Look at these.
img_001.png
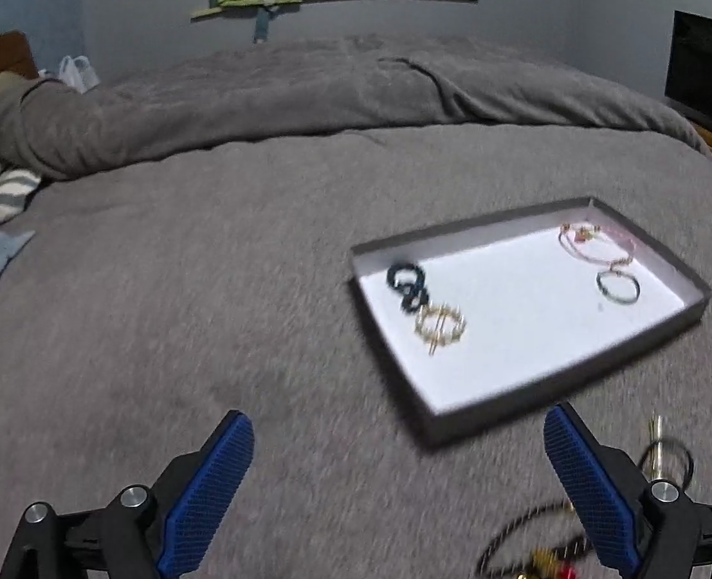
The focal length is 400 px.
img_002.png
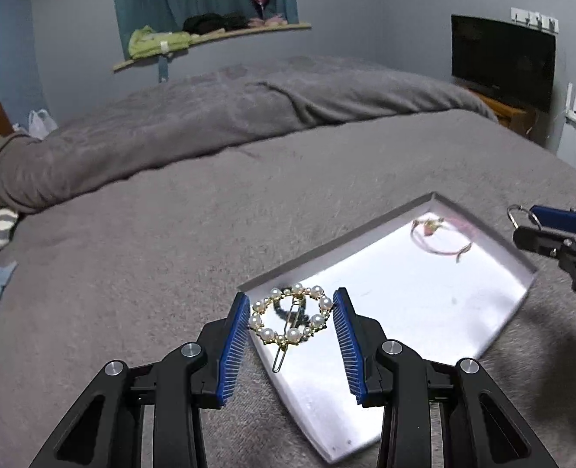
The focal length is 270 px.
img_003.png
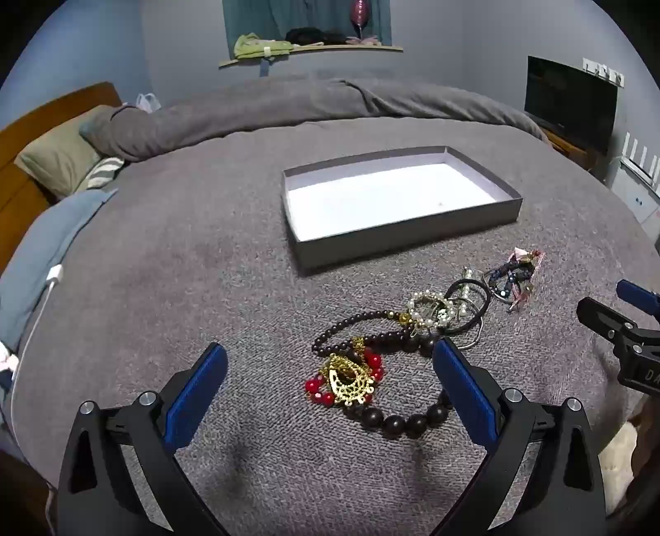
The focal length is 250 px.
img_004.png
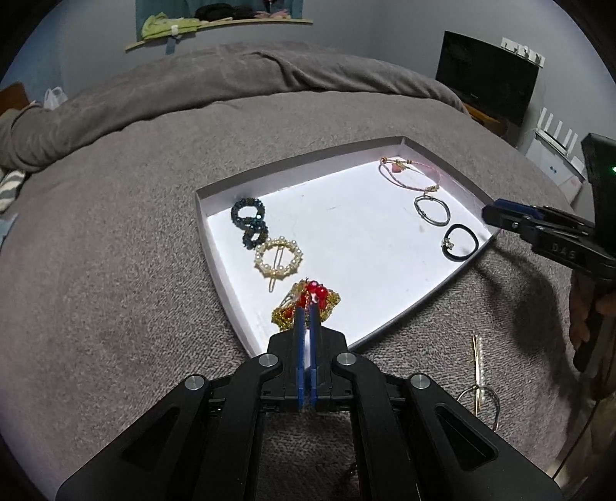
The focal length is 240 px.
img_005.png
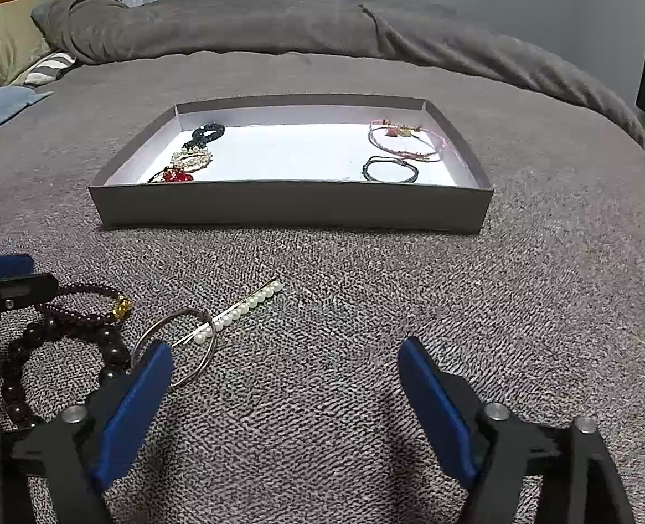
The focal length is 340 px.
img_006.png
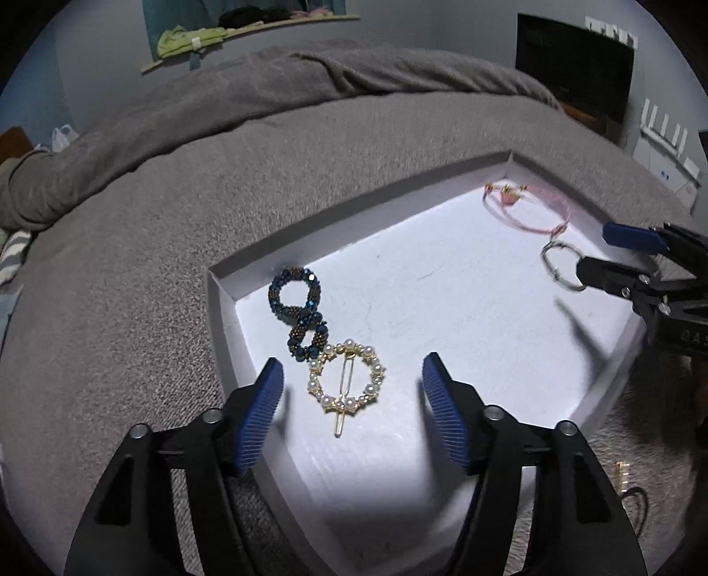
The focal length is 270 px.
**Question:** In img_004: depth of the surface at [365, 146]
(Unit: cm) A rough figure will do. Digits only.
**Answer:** 28

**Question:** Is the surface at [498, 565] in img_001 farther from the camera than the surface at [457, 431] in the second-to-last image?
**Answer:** yes

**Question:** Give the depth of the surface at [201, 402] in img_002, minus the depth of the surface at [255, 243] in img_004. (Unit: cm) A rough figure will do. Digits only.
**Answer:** -14

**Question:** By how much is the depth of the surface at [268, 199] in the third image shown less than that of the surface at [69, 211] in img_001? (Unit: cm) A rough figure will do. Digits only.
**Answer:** 22

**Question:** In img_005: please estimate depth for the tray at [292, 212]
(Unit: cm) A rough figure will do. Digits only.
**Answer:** 22

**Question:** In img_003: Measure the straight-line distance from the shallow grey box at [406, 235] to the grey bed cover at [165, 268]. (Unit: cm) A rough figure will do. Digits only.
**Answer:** 29

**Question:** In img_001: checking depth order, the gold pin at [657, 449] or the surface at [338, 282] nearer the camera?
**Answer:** gold pin at [657, 449]

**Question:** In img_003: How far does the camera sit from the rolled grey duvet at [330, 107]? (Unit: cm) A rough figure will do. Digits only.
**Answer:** 66

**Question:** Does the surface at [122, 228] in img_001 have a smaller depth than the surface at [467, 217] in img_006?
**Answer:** no

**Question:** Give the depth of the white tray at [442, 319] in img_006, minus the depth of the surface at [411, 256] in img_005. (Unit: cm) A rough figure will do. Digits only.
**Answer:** -5

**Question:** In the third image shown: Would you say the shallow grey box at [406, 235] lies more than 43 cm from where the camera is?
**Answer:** no

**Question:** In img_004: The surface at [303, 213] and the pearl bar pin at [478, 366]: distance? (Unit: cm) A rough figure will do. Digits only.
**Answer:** 21

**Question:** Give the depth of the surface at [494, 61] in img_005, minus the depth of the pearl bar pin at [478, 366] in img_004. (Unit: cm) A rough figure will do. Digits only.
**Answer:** 46

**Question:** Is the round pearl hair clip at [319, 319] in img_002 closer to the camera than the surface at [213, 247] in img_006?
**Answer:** yes

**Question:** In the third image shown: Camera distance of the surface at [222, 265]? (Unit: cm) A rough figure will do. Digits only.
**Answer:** 27

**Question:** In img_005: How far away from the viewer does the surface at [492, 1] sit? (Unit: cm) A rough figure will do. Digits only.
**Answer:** 155

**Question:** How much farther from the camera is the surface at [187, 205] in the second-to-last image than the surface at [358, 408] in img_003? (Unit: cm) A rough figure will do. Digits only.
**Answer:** 7

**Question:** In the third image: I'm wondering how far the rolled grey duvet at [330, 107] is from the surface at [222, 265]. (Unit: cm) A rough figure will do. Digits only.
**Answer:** 65

